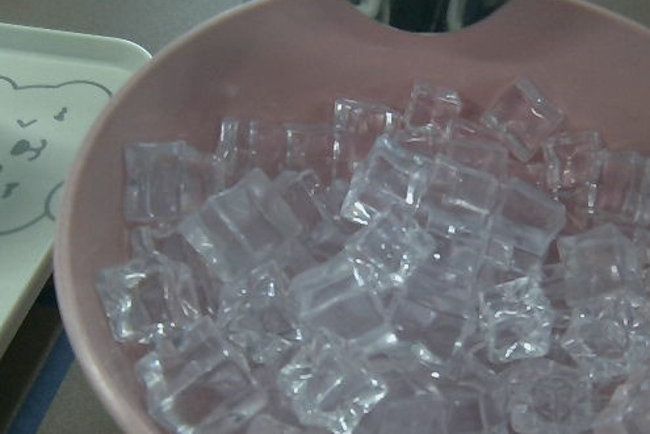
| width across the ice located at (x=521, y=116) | 2.5 cm |
